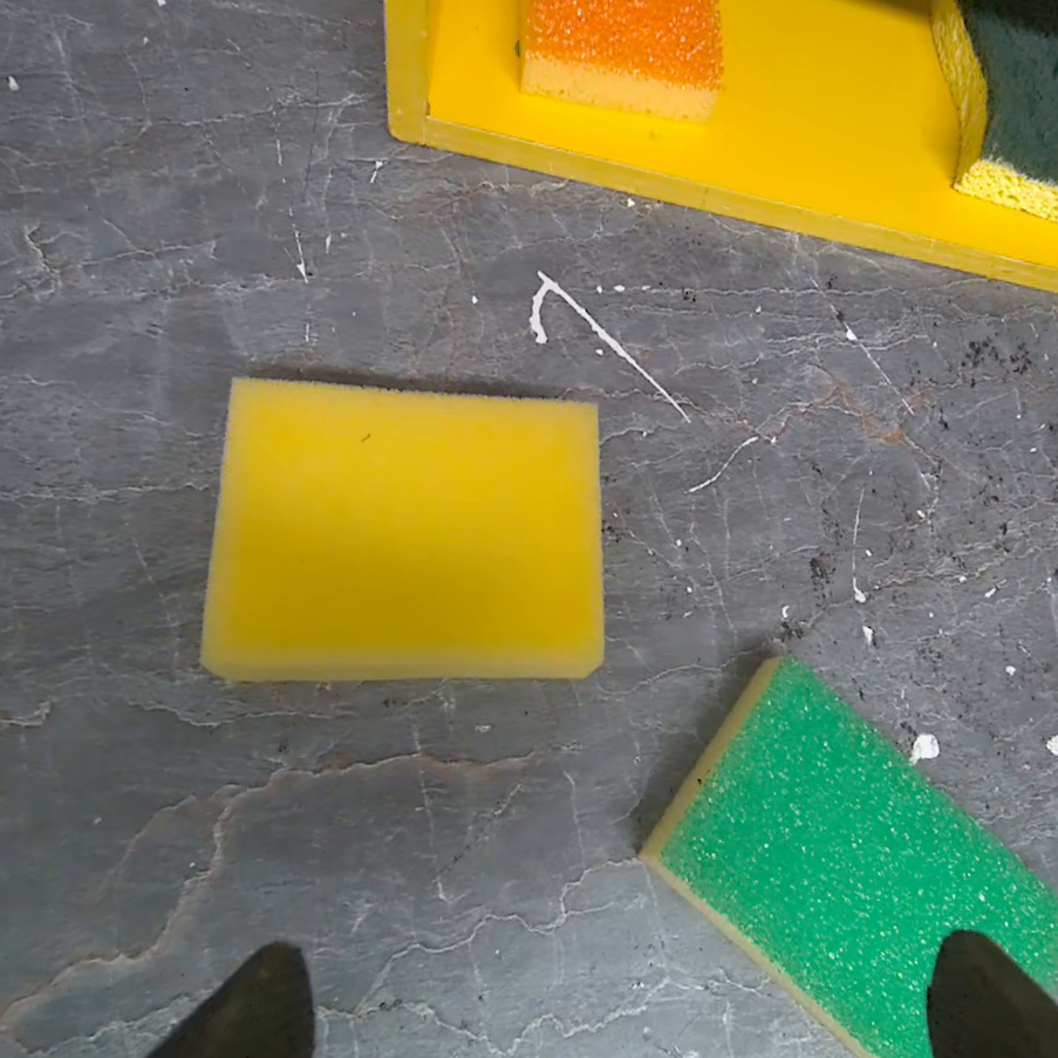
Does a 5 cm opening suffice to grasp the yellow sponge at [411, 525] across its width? No.
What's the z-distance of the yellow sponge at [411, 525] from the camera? 20.6 cm or so.
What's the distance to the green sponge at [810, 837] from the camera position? The depth is 22.1 cm.
